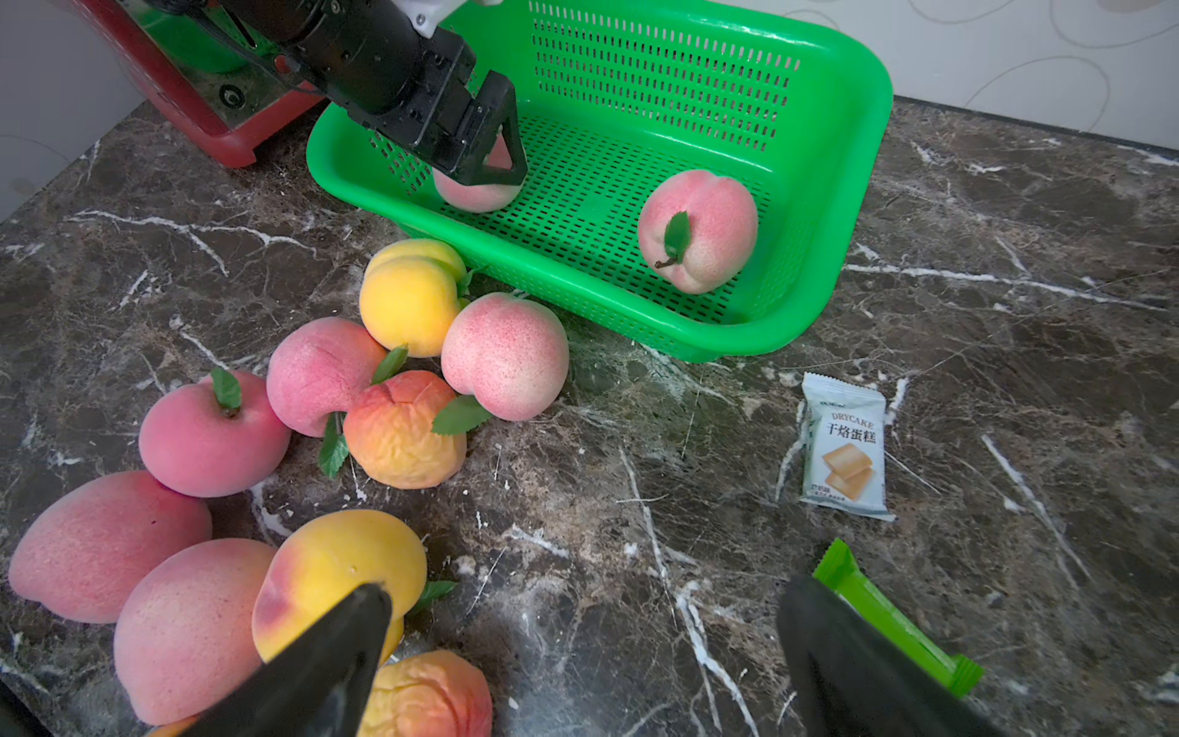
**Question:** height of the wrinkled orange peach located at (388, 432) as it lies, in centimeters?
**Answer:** 6.8 cm

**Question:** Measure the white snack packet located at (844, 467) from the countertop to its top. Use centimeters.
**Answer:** 1.7 cm

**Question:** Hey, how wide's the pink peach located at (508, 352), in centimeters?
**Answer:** 7.8 cm

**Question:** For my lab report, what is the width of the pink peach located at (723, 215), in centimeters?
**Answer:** 7.7 cm

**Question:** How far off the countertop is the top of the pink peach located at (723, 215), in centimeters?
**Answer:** 8.4 cm

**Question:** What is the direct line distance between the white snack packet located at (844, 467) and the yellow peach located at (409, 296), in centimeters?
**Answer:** 29.8 cm

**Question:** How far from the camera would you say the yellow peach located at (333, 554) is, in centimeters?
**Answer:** 21.0 cm

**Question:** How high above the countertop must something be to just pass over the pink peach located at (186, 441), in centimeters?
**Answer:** 7.5 cm

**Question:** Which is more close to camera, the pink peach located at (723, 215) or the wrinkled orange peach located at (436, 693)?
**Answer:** the wrinkled orange peach

